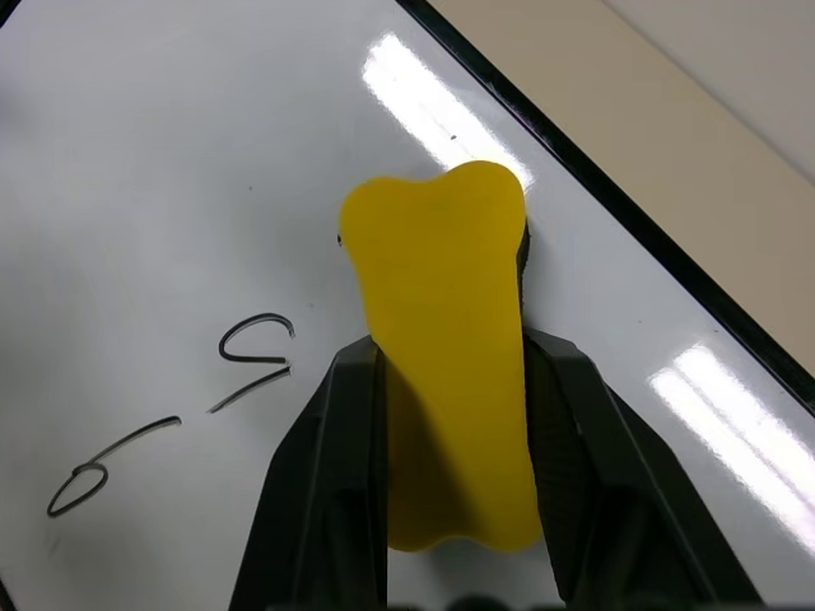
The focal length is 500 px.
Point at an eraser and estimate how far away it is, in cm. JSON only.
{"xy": [443, 381], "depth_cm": 8.8}
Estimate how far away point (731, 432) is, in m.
0.093
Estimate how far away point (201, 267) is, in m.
0.131
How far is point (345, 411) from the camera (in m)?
0.071
